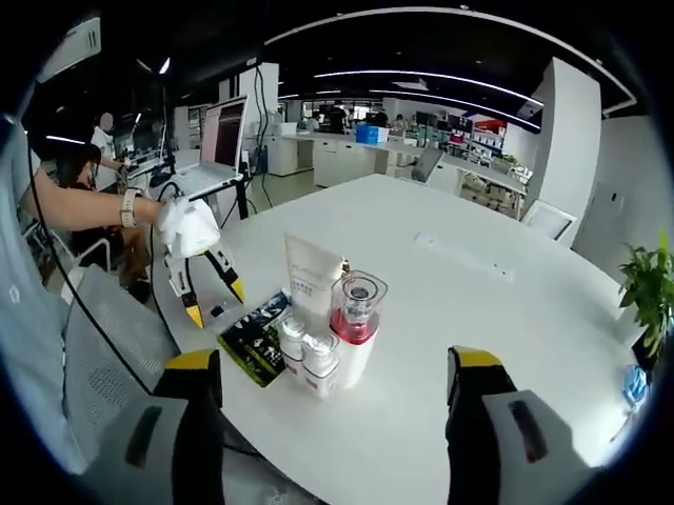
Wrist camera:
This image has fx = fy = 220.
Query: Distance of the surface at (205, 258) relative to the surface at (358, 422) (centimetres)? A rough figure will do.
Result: 45 cm
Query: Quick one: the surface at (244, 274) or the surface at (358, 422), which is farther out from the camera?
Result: the surface at (244, 274)
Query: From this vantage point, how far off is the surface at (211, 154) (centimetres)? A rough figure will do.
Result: 62 cm
